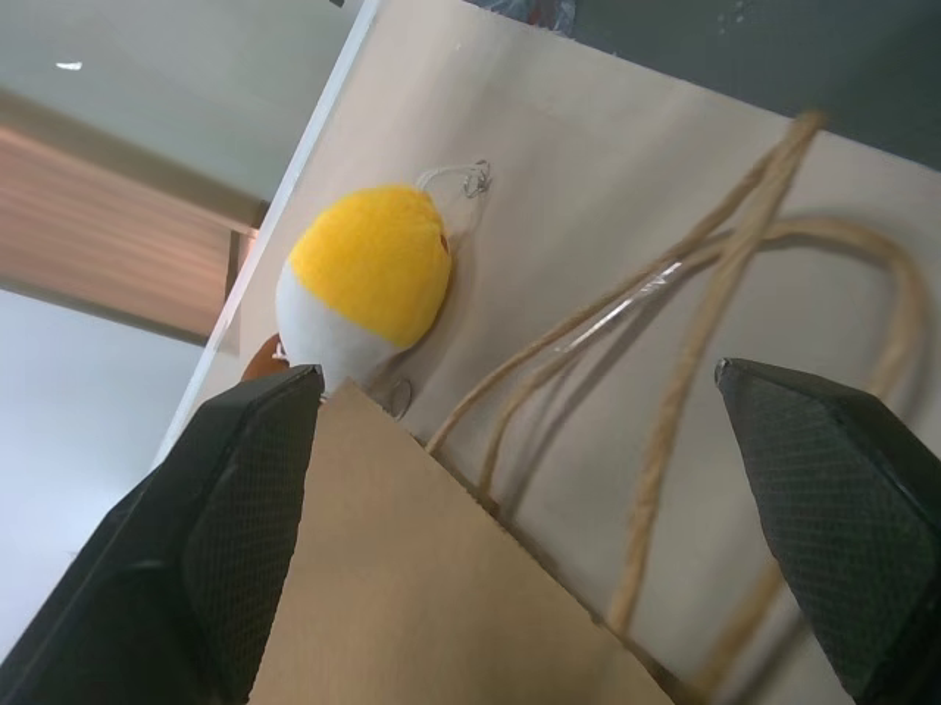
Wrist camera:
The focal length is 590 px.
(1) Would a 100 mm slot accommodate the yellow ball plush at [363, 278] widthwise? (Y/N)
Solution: Y
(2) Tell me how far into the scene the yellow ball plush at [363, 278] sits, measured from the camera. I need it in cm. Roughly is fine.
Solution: about 23 cm
